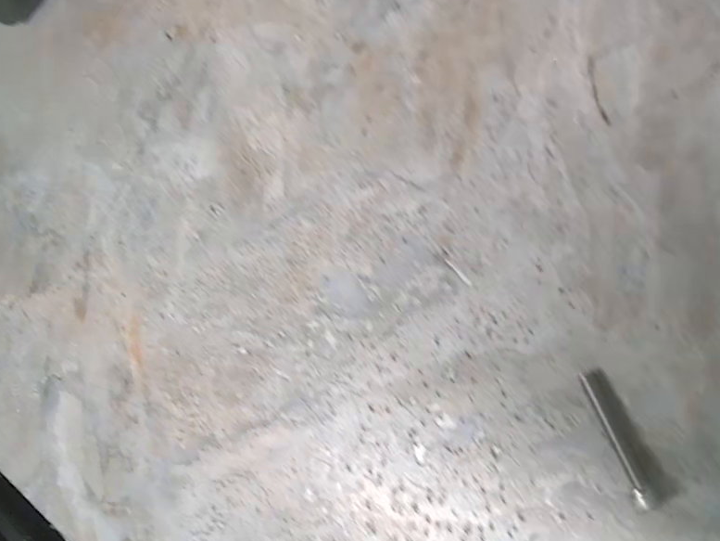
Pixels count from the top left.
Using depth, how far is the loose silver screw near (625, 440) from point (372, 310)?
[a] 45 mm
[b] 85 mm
b
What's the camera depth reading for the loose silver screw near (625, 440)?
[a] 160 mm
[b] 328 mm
a
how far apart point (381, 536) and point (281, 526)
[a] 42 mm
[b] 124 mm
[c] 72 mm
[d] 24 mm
a
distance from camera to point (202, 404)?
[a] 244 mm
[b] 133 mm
a
